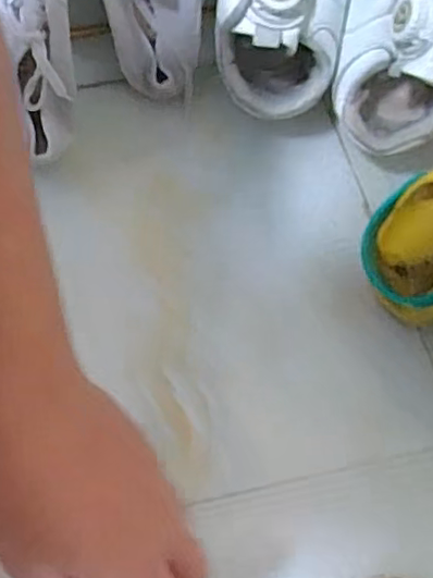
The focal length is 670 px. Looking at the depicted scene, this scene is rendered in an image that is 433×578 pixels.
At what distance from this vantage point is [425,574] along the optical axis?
0.391 m

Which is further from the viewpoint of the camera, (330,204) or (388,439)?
(330,204)

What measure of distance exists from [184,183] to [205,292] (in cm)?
8.0

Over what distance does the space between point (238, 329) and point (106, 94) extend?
0.659 ft

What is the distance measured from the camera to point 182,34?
44.8cm

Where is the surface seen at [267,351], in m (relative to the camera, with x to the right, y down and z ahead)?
(0.030, 0.038, 0.429)

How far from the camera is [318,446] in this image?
16.23 inches

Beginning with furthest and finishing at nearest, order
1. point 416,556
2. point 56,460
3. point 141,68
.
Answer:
1. point 141,68
2. point 416,556
3. point 56,460

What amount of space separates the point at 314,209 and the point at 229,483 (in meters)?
0.191

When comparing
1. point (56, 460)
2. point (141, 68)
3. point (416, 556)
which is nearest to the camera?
point (56, 460)

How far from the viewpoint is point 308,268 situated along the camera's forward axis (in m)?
0.453

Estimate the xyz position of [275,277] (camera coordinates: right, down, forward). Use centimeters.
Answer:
(3.8, -0.9, 44.8)

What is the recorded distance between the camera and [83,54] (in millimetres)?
475

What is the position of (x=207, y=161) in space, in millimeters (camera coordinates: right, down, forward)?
(-7, -90, 467)

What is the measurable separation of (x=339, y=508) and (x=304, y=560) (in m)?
0.035

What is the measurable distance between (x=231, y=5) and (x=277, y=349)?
212 mm

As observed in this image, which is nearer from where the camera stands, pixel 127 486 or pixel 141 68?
pixel 127 486

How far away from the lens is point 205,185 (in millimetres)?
462

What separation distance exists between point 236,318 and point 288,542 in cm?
13.2

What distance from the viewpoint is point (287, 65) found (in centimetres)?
47.1

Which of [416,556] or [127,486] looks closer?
[127,486]

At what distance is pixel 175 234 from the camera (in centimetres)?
44.5

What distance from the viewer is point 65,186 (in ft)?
1.387
